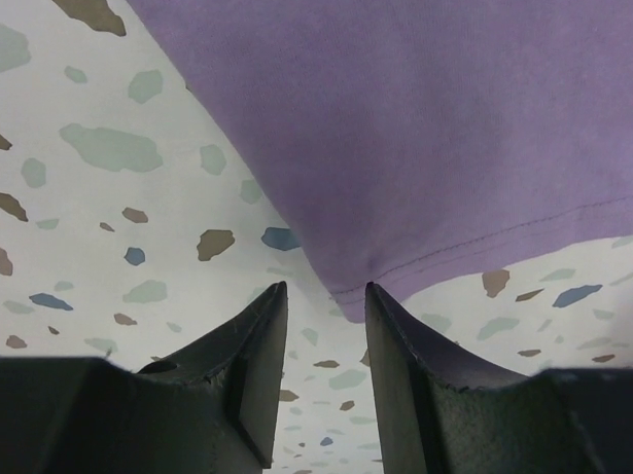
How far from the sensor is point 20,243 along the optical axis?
148mm

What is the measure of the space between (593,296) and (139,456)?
204 millimetres

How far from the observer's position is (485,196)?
0.140 m

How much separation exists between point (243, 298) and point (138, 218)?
55mm

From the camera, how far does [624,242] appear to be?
0.160m

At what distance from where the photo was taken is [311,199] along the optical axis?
0.137 metres

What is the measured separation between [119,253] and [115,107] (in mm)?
60

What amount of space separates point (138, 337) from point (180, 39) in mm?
139

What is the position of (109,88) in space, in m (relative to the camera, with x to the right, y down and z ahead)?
(-0.056, -0.040, 0.112)

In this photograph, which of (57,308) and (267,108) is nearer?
(267,108)

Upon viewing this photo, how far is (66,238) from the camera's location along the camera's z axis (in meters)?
0.147

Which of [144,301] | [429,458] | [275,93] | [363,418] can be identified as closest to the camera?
[429,458]

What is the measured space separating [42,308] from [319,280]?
118mm

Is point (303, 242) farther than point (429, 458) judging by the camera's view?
Yes

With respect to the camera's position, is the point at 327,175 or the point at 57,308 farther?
the point at 57,308

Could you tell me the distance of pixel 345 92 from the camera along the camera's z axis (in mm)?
114

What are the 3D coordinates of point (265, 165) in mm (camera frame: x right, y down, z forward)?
(-16, -23, 128)

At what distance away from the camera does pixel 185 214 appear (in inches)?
5.59

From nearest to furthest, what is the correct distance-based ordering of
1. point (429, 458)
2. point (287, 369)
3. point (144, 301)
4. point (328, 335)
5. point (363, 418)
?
point (429, 458)
point (144, 301)
point (328, 335)
point (287, 369)
point (363, 418)

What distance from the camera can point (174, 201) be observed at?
0.452ft

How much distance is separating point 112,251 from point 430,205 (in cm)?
11.8

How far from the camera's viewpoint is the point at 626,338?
0.210 m

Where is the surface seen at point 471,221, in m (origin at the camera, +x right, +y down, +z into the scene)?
(0.057, -0.006, 0.147)
